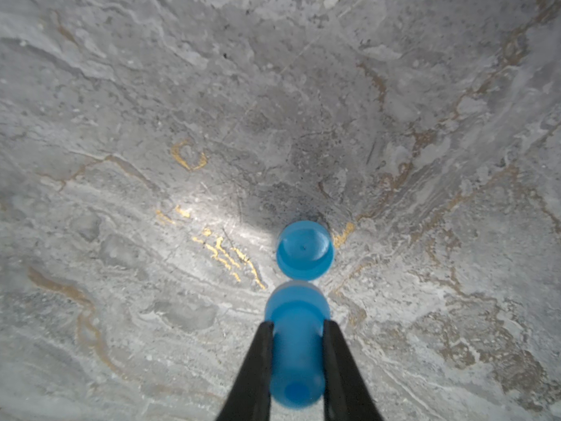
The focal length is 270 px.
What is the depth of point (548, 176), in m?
0.13
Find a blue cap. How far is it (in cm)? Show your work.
Pixel: (305, 246)
Edge pixels: (277, 247), (334, 253)
Size in the image = √((334 − 277)² + (253 − 247)²) = 57 px
Real size ≈ 2.6 cm
Distance = focal length × real size / size in the image = 270 × 2.6 / 57 = 12.3 cm
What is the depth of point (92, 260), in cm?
12.6
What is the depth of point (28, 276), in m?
0.13
